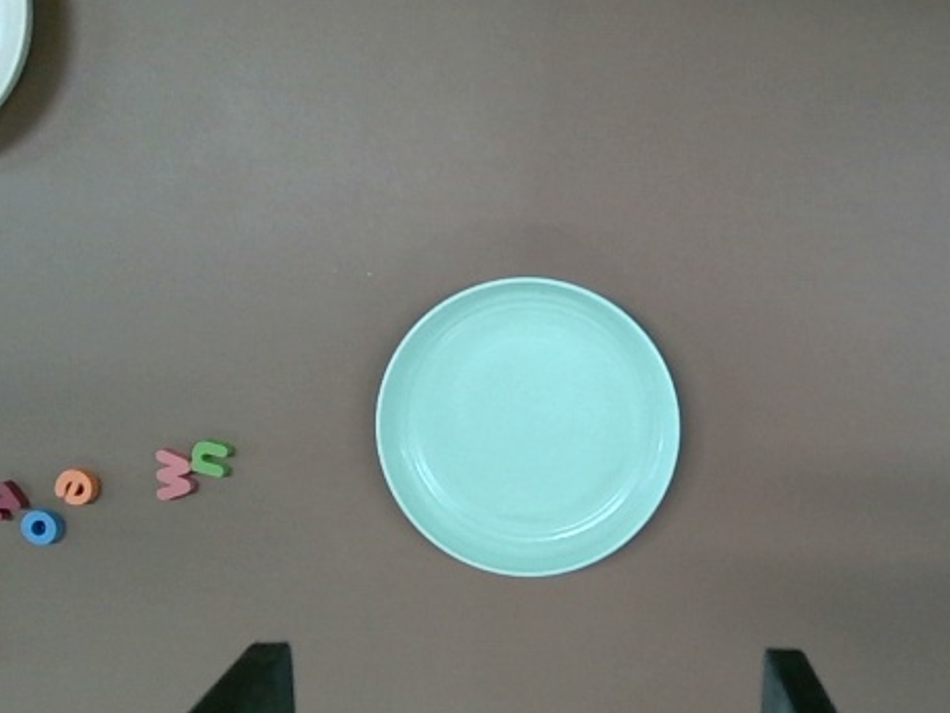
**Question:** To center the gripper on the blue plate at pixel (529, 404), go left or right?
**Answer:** Left!

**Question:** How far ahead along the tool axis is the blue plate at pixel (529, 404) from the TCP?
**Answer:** Approx. 0.379 metres.

